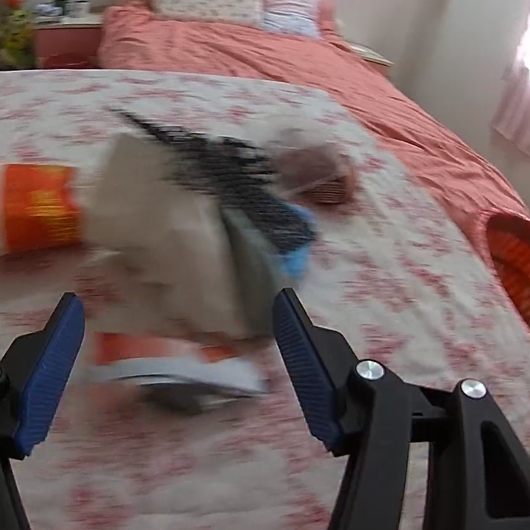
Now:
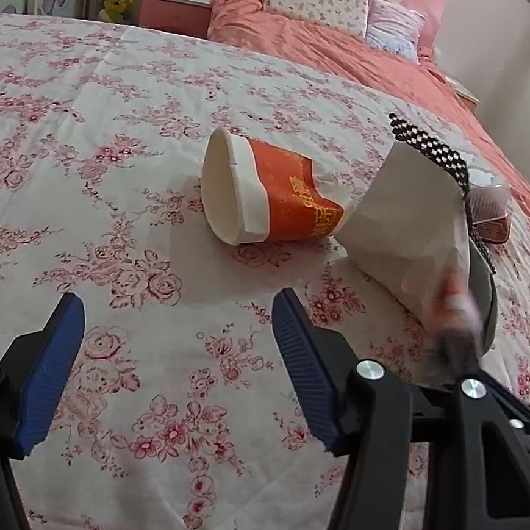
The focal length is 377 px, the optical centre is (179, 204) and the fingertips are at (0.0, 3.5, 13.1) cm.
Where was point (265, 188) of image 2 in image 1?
[2, 207]
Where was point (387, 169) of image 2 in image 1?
[113, 165]
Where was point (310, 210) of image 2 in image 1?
[39, 219]
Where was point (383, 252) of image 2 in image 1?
[129, 245]
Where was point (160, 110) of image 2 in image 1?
out of view
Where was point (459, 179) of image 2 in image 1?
[187, 157]
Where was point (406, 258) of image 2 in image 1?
[145, 247]
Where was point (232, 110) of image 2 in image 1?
[37, 135]
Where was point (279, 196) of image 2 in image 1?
[14, 211]
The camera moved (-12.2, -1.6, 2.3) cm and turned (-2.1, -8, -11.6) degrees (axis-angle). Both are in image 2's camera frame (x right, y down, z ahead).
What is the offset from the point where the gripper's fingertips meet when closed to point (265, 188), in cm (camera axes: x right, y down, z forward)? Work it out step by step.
Match in image 1: (2, 207)
Lens distortion: too large to triangulate
Depth ≈ 19.8 cm
Right of the camera = (x − centre x) × depth ÷ focal length = (265 − 179) × 19.8 ÷ 377 = 4.5 cm
Down from the camera = (y − centre y) × depth ÷ focal length = (188 − 204) × 19.8 ÷ 377 = -0.8 cm
From the fingertips = (right, down, depth) − fingertips = (4.5, -0.8, 19.8) − (0.0, 3.5, 13.1) = (4.5, -4.3, 6.7) cm
Between the fingers? no
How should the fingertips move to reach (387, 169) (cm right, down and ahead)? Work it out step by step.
Match in image 1: (113, 165)
Lens distortion: too large to triangulate
Depth ≈ 19.0 cm
Right of the camera ≈ 11.8 cm
Down from the camera ≈ -2.0 cm
From the fingertips = (right, down, depth) − fingertips = (11.8, -2.0, 19.0) − (0.0, 3.5, 13.1) = (11.8, -5.5, 5.9) cm
Between the fingers? no
